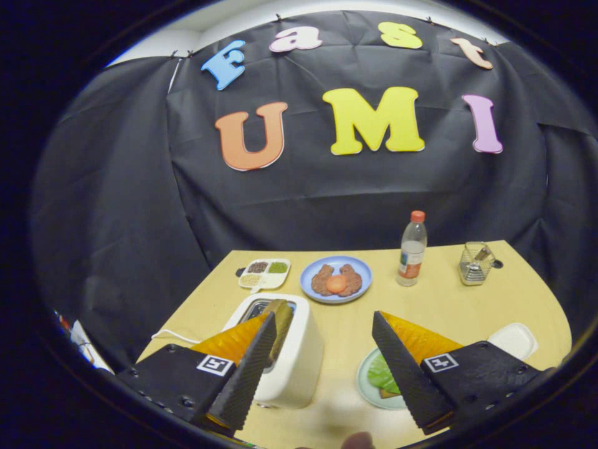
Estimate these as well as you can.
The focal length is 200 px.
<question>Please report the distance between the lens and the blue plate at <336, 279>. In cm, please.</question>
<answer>roughly 53.4 centimetres</answer>
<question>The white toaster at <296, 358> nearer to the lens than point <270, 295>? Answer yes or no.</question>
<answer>yes</answer>
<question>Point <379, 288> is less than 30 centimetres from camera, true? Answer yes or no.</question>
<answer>no</answer>
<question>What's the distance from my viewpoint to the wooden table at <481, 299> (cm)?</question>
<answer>roughly 32.0 centimetres</answer>
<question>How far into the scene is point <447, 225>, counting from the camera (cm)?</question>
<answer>roughly 68.4 centimetres</answer>
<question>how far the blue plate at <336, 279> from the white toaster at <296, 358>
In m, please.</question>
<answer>roughly 0.354 metres</answer>
